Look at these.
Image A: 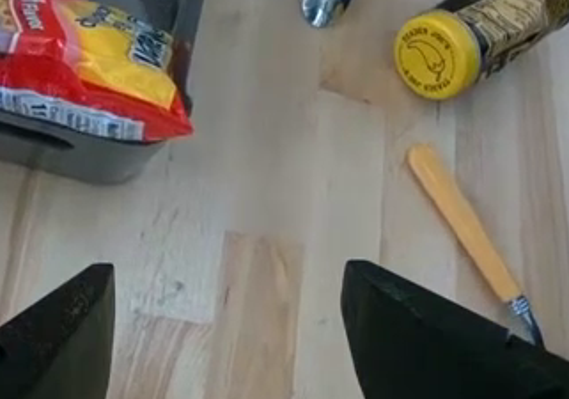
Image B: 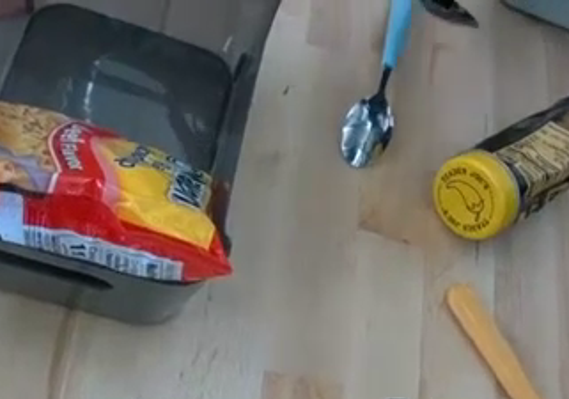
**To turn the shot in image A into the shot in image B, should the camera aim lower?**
no

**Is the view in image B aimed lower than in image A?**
no

